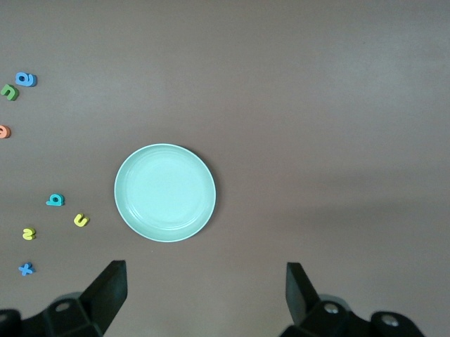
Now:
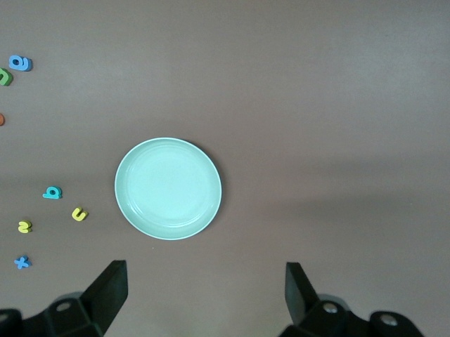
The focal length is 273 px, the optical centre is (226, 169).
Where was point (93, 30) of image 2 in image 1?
[92, 47]
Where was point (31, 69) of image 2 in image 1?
[35, 84]
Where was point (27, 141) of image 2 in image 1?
[32, 151]
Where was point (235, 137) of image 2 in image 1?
[227, 142]
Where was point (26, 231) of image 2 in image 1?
[30, 238]
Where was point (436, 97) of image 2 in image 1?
[415, 98]
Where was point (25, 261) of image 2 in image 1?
[29, 268]
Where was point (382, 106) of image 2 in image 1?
[364, 108]
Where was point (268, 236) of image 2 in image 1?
[263, 237]
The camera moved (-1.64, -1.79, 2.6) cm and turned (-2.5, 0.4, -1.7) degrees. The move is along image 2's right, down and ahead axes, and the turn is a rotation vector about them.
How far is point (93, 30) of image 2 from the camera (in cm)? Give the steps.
Match in image 1: (92, 47)
Lens distortion: small
Without the rotation = (92, 47) rotated by (2.5, -0.4, 1.7) degrees = (91, 28)
Shift in x = 91 - 93 = -2 px, too small to triangulate
Depth by eye ≈ 46.7 cm
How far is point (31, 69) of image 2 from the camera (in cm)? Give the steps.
Match in image 1: (35, 84)
Lens distortion: small
Without the rotation = (35, 84) rotated by (2.5, -0.4, 1.7) degrees = (32, 64)
Shift in y = 64 - 69 = -5 px, too small to triangulate
Depth by eye ≈ 48.4 cm
